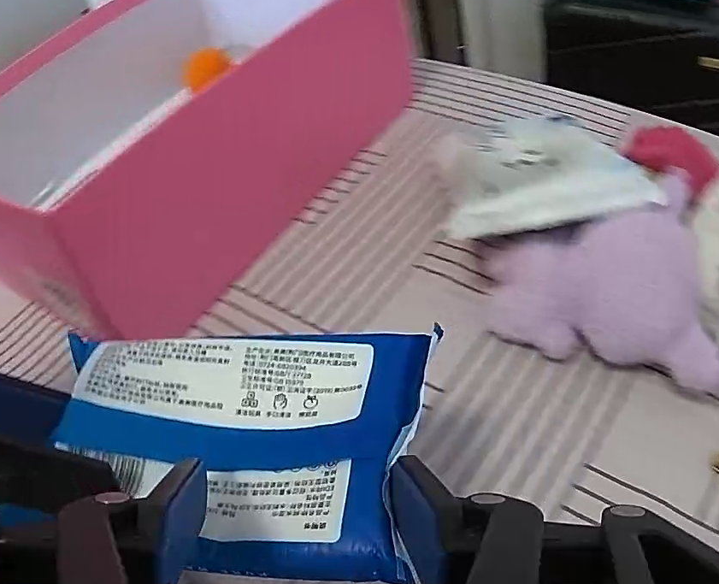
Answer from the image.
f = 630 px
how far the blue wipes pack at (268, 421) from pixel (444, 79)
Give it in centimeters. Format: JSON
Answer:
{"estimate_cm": 36.9}
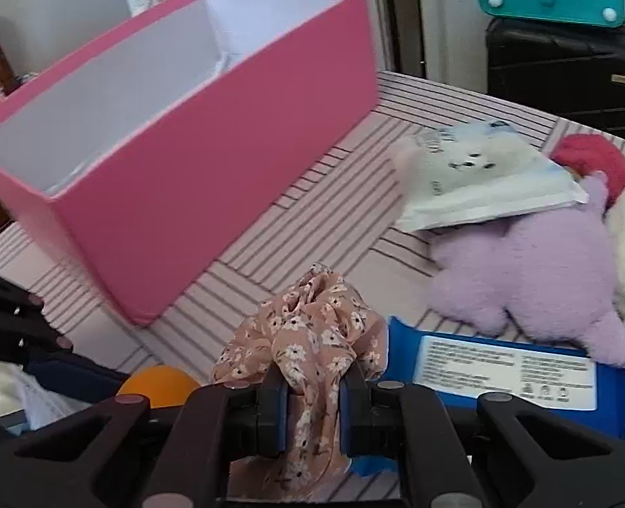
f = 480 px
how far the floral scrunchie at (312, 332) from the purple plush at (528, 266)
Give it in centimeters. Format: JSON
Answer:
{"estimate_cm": 13.7}
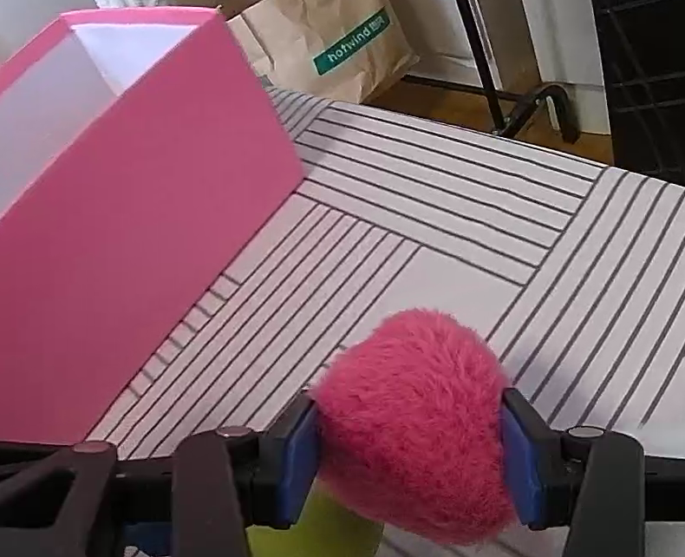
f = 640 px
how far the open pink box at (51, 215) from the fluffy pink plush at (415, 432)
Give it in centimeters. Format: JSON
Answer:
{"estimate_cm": 18.9}
